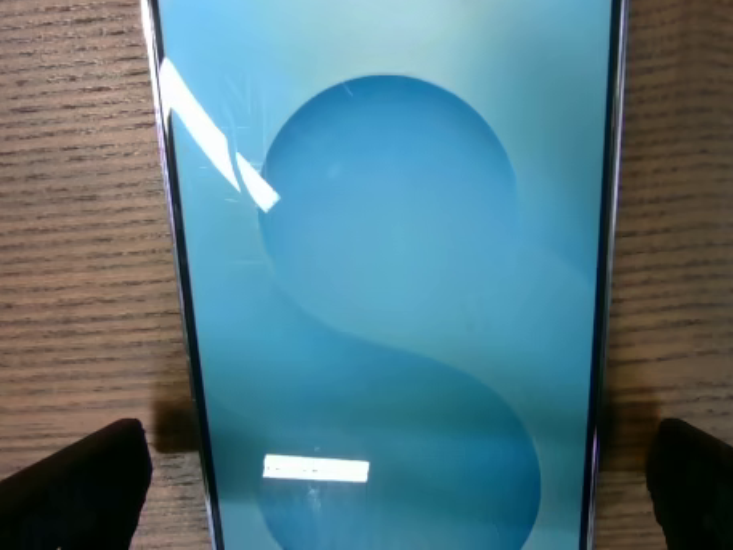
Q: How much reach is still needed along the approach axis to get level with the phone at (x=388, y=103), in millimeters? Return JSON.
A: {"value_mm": 15}
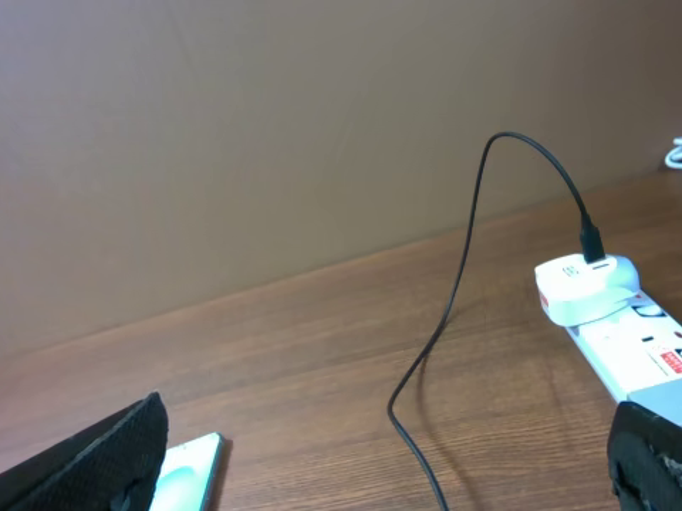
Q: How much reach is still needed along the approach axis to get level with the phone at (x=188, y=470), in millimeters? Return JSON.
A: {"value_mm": 186}
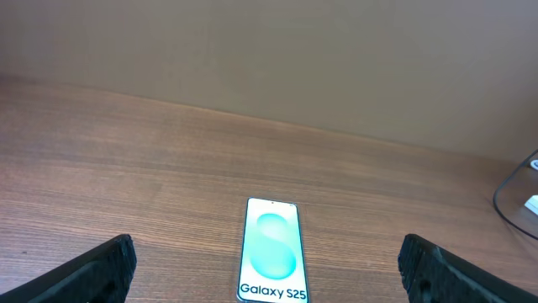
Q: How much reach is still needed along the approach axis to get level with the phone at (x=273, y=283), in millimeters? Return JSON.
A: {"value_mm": 113}
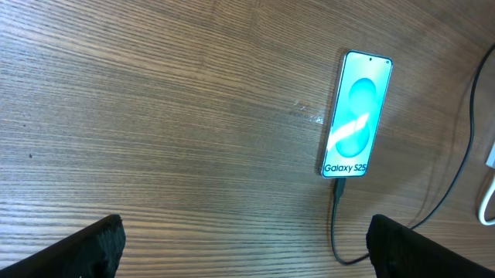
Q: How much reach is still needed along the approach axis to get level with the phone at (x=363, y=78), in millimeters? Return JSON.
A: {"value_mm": 209}
